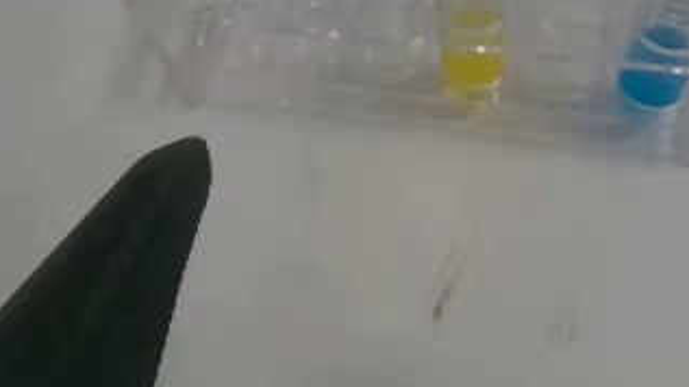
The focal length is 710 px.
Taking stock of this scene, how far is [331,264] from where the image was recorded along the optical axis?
0.30 metres

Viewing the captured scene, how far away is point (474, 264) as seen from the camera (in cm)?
29.0

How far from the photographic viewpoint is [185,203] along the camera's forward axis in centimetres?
10.8

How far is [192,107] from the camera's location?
34.6cm

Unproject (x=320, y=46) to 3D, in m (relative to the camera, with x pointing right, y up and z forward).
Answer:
(-0.010, 0.070, 0.340)

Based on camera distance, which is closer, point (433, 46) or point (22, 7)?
point (433, 46)

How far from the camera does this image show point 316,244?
1.004ft

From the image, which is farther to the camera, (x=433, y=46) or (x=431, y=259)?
(x=433, y=46)

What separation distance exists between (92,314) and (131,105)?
0.28 metres

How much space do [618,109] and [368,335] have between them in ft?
0.48

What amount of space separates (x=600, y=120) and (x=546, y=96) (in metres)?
0.03

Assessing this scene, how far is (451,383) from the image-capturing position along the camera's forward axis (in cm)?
27.2

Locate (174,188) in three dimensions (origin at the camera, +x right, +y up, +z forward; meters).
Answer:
(-0.024, 0.001, 0.105)

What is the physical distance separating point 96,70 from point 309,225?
0.465ft

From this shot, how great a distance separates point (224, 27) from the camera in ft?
1.18

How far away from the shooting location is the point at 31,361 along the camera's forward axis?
80mm

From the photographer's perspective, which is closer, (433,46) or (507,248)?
(507,248)

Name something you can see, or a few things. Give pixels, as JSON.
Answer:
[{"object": "clear rack", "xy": [307, 9]}]
